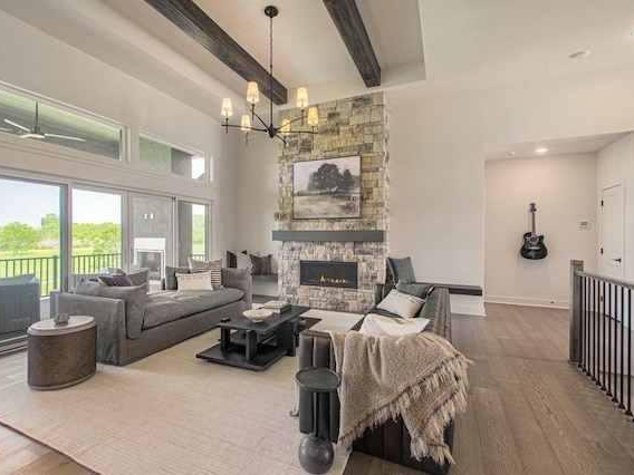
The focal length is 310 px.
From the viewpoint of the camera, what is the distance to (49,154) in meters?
3.69

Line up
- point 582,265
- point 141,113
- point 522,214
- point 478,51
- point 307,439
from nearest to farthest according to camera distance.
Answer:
point 307,439
point 582,265
point 478,51
point 141,113
point 522,214

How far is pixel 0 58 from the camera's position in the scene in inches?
128

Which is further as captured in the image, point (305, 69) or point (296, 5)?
point (305, 69)

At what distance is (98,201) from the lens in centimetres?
438

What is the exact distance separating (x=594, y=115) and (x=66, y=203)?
737 centimetres

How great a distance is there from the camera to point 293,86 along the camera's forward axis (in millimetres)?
5725

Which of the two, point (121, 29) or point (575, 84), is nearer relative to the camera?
point (121, 29)

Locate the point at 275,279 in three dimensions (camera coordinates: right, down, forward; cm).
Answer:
(-89, 89, 659)

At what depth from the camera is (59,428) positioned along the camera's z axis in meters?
2.00

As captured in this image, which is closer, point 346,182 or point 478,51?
point 478,51

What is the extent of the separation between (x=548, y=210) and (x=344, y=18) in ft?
15.9

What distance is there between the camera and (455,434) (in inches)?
81.9

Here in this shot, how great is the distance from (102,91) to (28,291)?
278cm

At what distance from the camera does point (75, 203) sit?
4.08m

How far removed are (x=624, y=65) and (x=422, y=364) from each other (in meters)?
5.50

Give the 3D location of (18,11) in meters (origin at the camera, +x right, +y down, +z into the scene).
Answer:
(-3.18, -2.40, 3.24)

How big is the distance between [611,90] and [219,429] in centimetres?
636

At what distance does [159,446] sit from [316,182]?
459 centimetres

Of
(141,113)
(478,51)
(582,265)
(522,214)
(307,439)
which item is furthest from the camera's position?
(522,214)

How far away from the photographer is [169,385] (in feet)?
8.62

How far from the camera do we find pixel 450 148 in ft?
17.6

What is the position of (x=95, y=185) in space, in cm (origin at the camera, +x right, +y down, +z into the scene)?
(-309, -72, 427)
